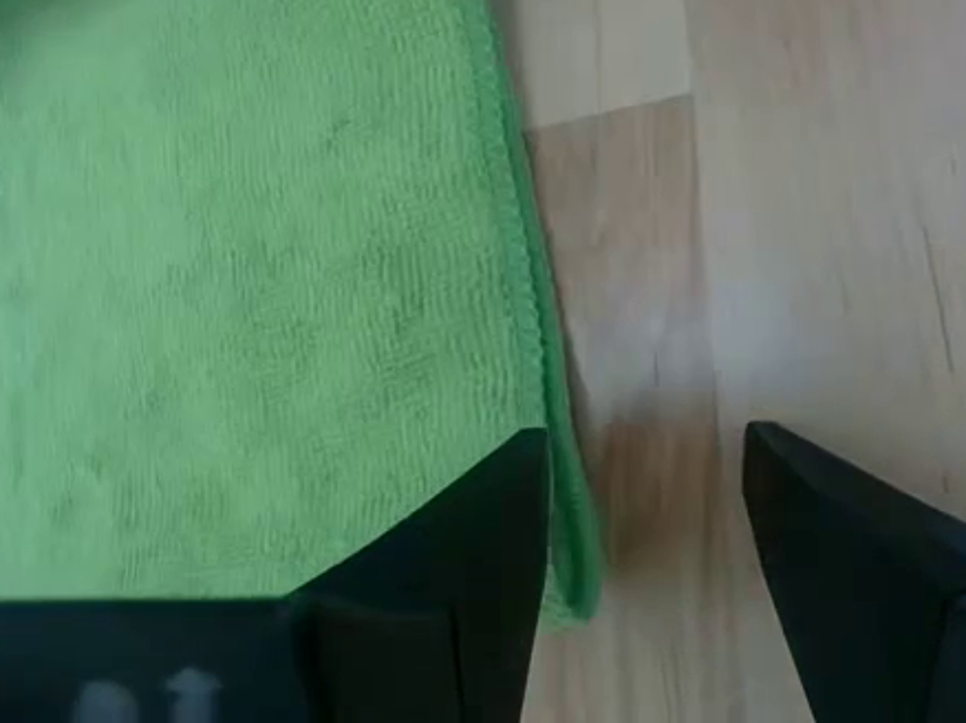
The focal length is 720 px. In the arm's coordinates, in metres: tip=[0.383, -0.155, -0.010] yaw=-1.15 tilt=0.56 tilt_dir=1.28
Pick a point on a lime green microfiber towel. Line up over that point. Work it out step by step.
Lime green microfiber towel: pixel (210, 311)
Spot straight below the gripper: (643, 458)
Error right in the image: about -0.092 m
Error up in the image: about 0.025 m
Image right, in the arm's axes = (cos(yaw), sin(yaw)) = (cos(-1.15), sin(-1.15)) = (0.408, -0.913)
Image up, in the arm's axes = (-sin(yaw), cos(yaw)) = (0.913, 0.408)
Move = error right * image right + error up * image up = -0.092 * (0.408, -0.913) + 0.025 * (0.913, 0.408) = (-0.015, 0.094) m
Target = tip + move = (0.383, -0.155) + (-0.015, 0.094) = (0.368, -0.061) m
Distance to move = sqrt((-0.015)^2 + 0.094^2) = 0.095 m
Lined up to begin with (within 0.02 m)? 0.095 >= 0.02, so no
